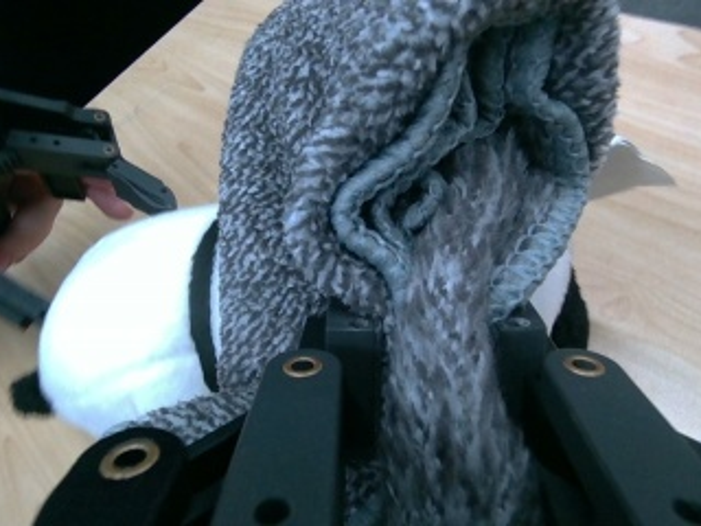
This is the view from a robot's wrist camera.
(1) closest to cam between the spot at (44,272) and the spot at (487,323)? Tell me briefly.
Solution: Closer: the spot at (487,323)
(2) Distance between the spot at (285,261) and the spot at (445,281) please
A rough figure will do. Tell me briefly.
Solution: About 34 millimeters.
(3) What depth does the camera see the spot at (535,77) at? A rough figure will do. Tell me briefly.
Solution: 76 millimeters, roughly.
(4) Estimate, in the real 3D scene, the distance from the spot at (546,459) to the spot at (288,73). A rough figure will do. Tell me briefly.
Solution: 81 millimeters
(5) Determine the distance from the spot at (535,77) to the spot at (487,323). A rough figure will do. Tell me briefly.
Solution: approx 41 millimeters
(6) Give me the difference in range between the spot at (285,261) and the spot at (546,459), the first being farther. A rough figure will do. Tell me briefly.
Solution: Around 27 millimeters deeper.
